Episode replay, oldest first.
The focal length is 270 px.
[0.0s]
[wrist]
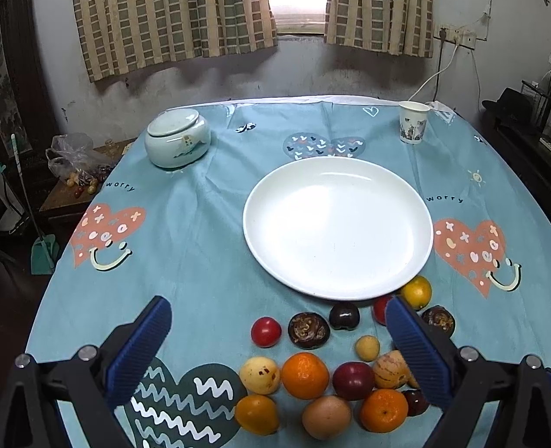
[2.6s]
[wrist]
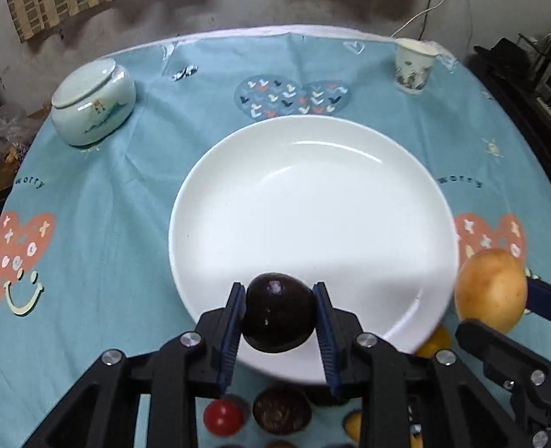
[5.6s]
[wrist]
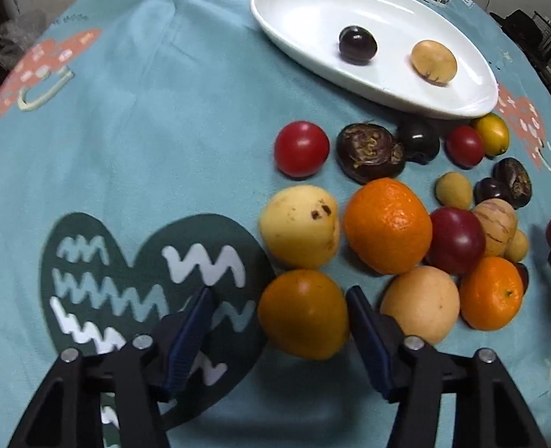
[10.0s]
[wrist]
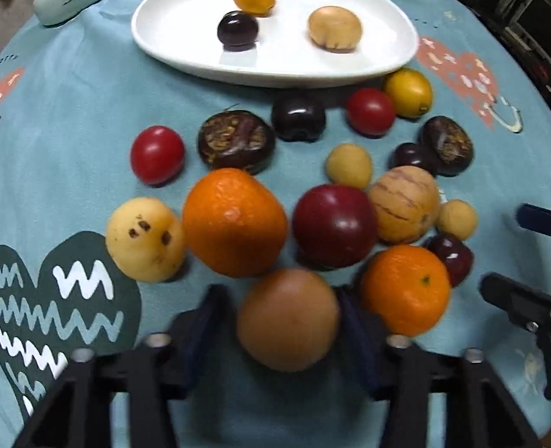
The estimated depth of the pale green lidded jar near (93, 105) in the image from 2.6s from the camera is 9.9 in.
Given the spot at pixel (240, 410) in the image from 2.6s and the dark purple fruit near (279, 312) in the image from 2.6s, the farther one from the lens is the spot at pixel (240, 410) in the image from 2.6s.
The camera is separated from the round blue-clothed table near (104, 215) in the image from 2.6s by 9.5 in.
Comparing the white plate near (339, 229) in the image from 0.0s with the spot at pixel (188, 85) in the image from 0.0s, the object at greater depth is the spot at pixel (188, 85) in the image from 0.0s.
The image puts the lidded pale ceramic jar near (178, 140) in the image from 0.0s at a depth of 17.5 in.
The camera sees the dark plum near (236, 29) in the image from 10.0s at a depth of 6.0 in.
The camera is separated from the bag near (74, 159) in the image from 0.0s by 33.0 in.
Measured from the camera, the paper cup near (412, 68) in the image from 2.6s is 12.5 in away.
